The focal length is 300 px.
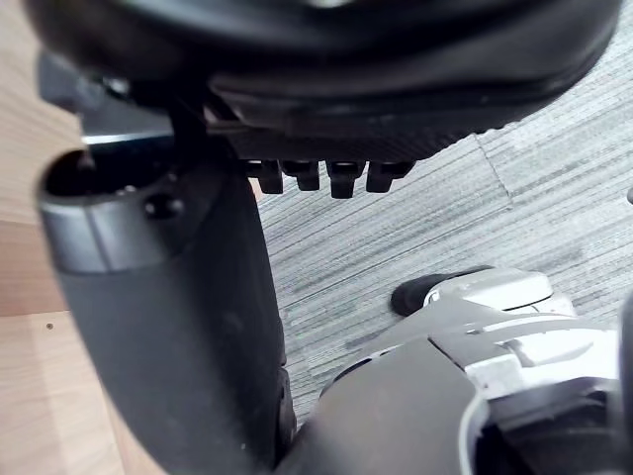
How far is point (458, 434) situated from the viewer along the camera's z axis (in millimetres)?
62

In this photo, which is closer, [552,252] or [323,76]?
[323,76]

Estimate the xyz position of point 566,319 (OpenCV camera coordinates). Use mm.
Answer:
(68, 23, 84)

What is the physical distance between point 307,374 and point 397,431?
603mm

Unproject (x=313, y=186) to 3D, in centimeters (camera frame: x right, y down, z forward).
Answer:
(-0.5, -2.4, 13.4)

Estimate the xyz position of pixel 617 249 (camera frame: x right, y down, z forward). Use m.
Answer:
(0.477, 0.019, 0.480)

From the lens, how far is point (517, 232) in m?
0.527

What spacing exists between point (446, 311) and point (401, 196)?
46.8cm

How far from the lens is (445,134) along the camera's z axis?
6.2cm

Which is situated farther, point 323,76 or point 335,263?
point 335,263

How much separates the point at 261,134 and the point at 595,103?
683mm

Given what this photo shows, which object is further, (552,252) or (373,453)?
(552,252)

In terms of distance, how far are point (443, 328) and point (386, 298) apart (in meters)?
0.499

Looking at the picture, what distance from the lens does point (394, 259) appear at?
0.588 metres

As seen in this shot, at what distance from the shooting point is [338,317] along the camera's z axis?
2.007 ft

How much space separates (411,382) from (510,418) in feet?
0.072

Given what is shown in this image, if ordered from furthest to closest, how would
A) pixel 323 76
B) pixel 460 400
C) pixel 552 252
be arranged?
1. pixel 552 252
2. pixel 460 400
3. pixel 323 76

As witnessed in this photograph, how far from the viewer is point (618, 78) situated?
1.628 feet

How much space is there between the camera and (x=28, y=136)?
27.6cm

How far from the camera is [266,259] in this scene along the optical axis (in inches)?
2.82

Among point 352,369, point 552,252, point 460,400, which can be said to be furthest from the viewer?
point 552,252

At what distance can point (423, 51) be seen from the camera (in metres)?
0.043

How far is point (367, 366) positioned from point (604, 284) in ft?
1.931
